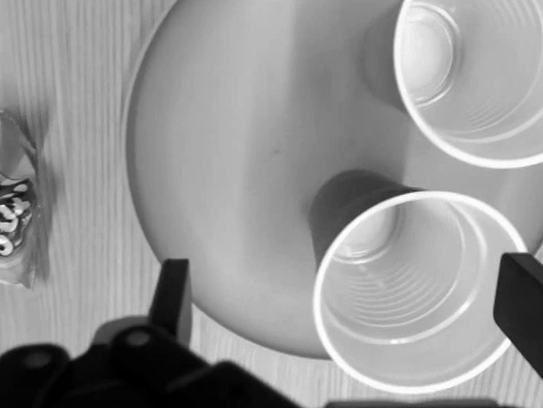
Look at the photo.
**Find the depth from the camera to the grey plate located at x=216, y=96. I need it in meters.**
Around 0.338 m

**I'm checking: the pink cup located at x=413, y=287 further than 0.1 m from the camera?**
Yes

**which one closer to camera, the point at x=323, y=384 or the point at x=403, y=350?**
The point at x=403, y=350

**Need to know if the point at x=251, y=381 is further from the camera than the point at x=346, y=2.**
No

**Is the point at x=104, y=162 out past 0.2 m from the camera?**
Yes

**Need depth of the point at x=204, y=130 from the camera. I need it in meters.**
Around 0.342 m

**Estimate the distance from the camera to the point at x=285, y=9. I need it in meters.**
Around 0.332 m

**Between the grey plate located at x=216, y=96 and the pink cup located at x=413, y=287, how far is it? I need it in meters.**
Around 0.156 m

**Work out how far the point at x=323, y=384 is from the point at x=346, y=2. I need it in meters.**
Around 0.246 m

